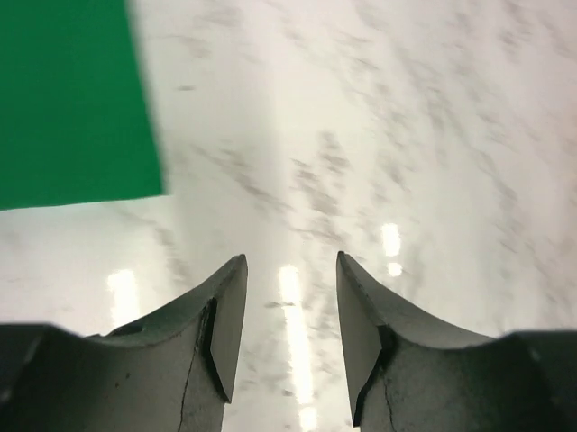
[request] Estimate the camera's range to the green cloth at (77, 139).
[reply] Roughly 28.4 centimetres
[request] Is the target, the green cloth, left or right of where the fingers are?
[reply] Left
